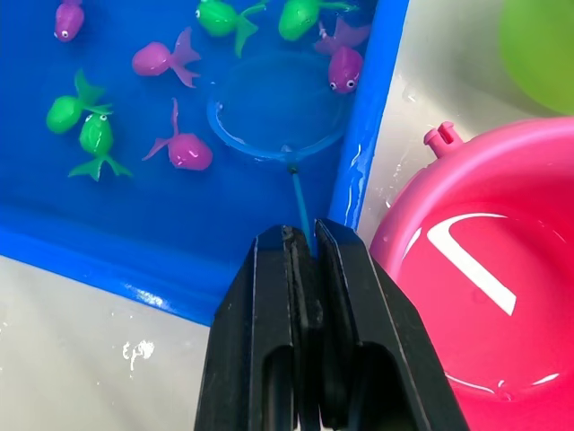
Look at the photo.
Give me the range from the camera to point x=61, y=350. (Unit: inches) 8.6
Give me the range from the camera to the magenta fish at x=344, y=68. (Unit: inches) 7.0
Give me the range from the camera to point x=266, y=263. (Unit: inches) 2.7
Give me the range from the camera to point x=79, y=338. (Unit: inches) 8.5
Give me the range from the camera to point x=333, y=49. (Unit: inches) 7.5
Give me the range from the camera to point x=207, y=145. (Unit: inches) 7.4
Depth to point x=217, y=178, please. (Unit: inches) 7.3
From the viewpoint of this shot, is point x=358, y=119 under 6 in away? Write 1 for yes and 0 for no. 1
